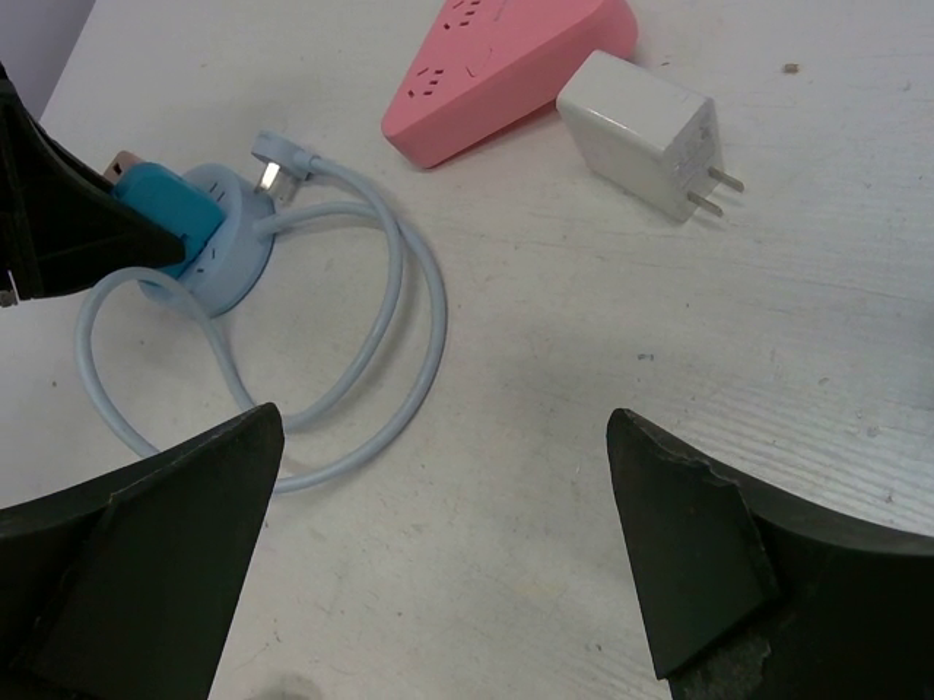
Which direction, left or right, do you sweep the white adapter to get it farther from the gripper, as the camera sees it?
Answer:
Right
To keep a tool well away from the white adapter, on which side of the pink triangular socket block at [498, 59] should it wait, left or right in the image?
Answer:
Left
